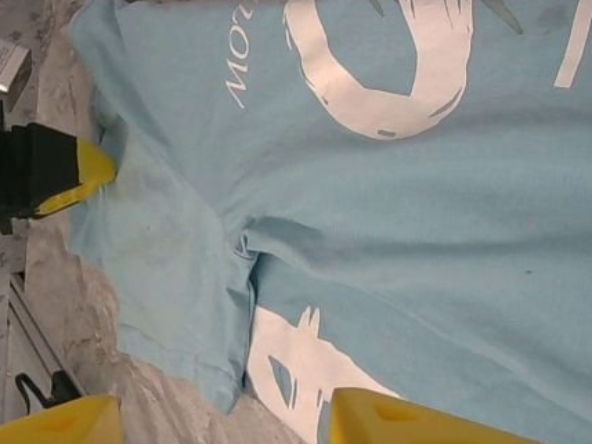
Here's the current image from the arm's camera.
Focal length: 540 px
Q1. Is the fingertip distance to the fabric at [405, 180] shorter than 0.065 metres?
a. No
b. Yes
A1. a

